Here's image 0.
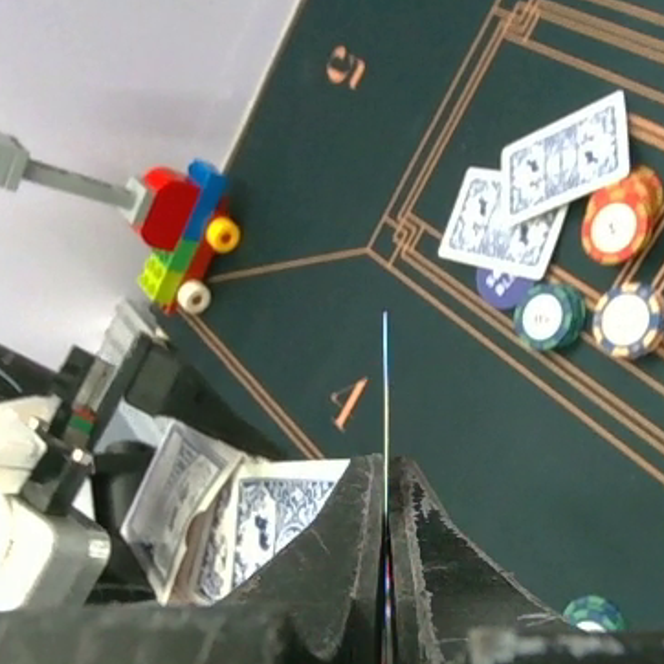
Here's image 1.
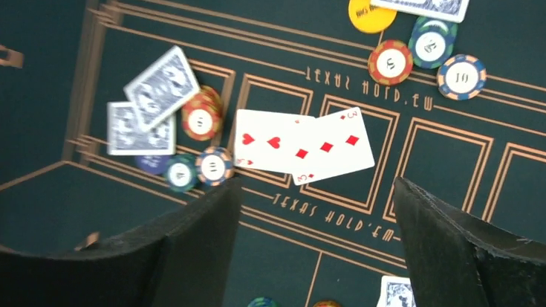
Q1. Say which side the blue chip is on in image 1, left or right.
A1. left

